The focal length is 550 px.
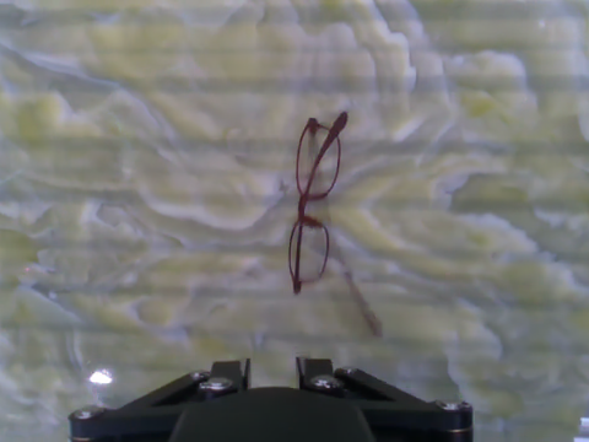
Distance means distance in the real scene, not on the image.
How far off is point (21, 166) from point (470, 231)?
30.6 centimetres

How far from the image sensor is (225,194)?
37.2 cm

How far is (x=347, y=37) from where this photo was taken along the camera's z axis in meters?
0.314

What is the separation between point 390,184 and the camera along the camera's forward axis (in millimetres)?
358

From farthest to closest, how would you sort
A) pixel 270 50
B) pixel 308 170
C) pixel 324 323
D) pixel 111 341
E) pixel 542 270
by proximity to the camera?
1. pixel 111 341
2. pixel 324 323
3. pixel 542 270
4. pixel 308 170
5. pixel 270 50

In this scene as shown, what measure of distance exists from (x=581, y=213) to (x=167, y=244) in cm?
27.7

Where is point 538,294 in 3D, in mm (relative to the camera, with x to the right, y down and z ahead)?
(169, 51, 391)

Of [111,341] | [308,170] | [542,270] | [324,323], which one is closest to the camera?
[308,170]

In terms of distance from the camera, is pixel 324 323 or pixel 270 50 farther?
pixel 324 323

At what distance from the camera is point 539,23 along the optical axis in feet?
0.990

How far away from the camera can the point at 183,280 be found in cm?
41.3

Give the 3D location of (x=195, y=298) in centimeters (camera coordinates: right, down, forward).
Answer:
(-7.5, 5.9, 42.0)

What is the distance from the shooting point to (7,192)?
386 mm

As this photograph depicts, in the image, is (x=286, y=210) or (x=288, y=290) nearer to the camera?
(x=286, y=210)

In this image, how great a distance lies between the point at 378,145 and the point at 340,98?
0.038 metres

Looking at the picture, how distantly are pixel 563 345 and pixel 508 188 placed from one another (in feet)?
0.462

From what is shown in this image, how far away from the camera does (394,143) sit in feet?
1.127

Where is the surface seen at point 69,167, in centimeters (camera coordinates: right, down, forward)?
(-15.2, -3.6, 37.2)

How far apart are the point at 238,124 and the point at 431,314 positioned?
0.646 ft

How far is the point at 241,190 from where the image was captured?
1.215ft

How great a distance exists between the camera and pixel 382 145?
345 mm

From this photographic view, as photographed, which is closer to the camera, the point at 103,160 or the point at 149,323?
the point at 103,160

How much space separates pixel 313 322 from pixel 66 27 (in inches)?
10.28
